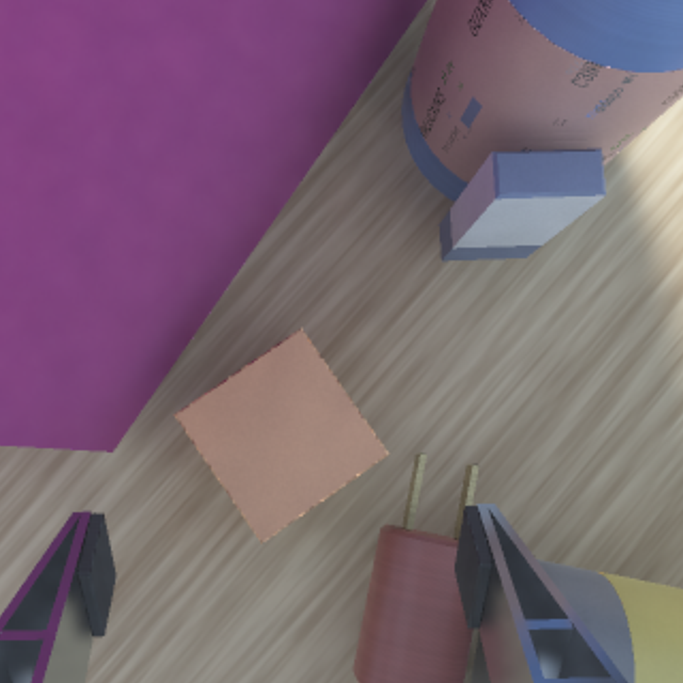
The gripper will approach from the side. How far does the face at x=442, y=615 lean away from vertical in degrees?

about 87°

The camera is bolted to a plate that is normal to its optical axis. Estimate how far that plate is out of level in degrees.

about 10°

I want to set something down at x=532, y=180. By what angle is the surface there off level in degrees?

about 0°

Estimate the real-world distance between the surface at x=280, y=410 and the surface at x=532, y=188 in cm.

about 7 centimetres

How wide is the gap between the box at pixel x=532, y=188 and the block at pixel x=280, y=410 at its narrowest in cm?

about 4 centimetres

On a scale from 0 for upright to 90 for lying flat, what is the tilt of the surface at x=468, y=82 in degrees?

about 0°

